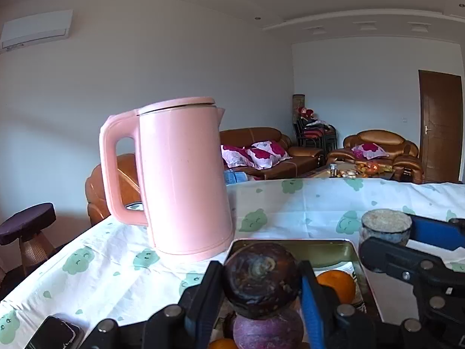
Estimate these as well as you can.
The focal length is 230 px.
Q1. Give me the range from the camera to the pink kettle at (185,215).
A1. approximately 30.5 centimetres

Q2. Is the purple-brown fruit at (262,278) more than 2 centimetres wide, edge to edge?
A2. yep

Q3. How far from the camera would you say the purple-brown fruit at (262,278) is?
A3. approximately 10.0 centimetres

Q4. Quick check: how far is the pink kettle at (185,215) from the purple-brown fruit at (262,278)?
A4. approximately 23.1 centimetres

